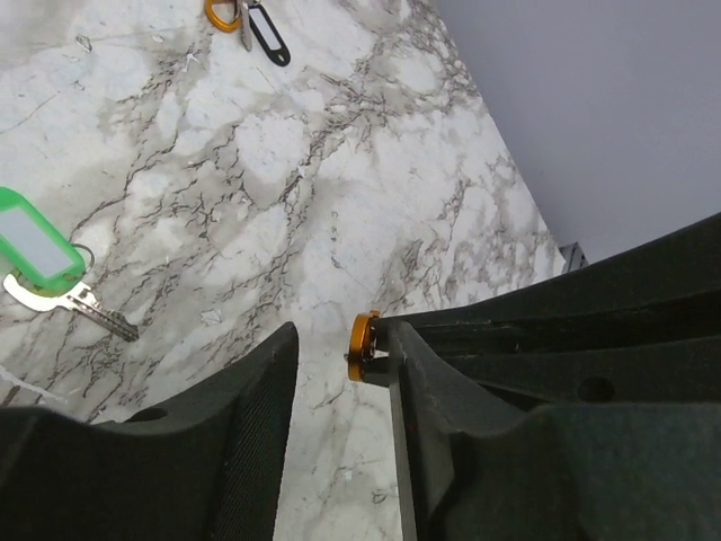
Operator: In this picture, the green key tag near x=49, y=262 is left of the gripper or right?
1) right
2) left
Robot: 2) left
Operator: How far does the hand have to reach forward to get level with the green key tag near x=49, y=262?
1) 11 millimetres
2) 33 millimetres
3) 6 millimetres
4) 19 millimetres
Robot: 2) 33 millimetres
